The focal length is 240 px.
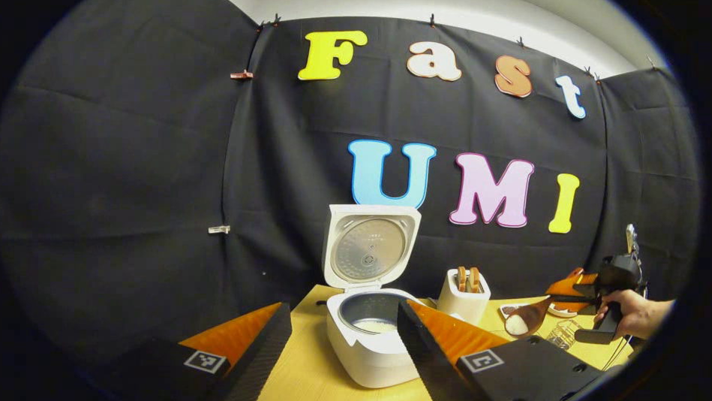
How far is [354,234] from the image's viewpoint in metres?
0.54

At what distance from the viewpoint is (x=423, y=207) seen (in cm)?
88.7

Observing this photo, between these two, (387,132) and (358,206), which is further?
(387,132)

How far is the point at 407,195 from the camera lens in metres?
0.89

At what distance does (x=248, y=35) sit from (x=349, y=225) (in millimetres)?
1160

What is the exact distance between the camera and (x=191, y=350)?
64 mm

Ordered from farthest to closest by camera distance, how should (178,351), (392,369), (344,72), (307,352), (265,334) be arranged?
(344,72)
(307,352)
(392,369)
(265,334)
(178,351)

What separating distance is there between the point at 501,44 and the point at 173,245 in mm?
1692

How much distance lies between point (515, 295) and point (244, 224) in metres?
1.24

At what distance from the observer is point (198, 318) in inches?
27.00

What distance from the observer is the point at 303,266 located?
0.95m

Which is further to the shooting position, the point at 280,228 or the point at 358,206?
the point at 280,228

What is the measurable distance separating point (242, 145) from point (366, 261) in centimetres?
74.1

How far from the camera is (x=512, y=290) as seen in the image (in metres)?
0.83

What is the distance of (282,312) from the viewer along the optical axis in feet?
0.42

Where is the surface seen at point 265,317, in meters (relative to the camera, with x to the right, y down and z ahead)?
(-0.052, 0.079, 0.119)

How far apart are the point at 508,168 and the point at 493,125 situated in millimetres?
207

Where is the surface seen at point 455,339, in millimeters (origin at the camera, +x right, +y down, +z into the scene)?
(49, 75, 90)

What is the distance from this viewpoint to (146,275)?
1.633 feet

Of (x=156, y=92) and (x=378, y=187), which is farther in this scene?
(x=378, y=187)

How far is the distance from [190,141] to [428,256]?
101.4 cm

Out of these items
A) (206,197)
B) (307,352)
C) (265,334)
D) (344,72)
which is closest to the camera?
(265,334)

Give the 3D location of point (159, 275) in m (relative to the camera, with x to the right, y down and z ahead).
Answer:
(-0.630, 0.283, 0.549)
